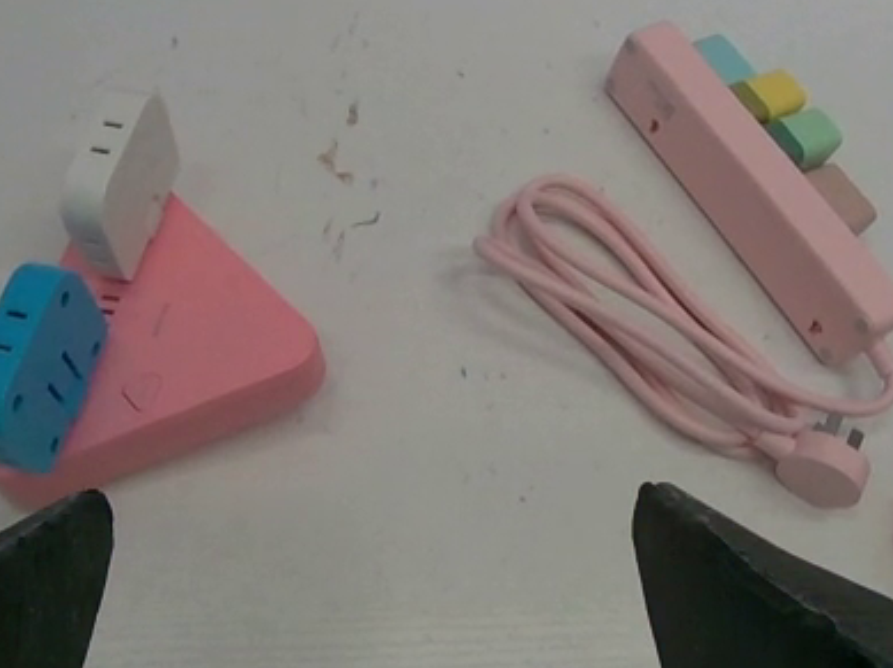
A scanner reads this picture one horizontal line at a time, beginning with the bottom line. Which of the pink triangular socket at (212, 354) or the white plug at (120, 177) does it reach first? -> The pink triangular socket
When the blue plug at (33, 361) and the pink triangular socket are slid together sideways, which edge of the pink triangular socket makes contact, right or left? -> Left
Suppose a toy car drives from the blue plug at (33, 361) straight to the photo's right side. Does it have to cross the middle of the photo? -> Yes
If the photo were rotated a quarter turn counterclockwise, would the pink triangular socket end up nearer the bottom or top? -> Bottom
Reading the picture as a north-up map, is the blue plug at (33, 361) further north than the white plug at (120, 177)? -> No
